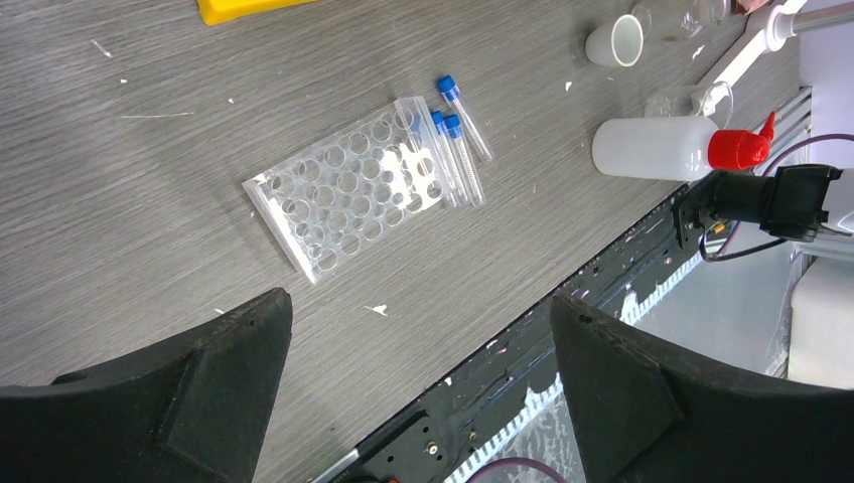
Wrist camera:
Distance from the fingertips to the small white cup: 37.1 cm.
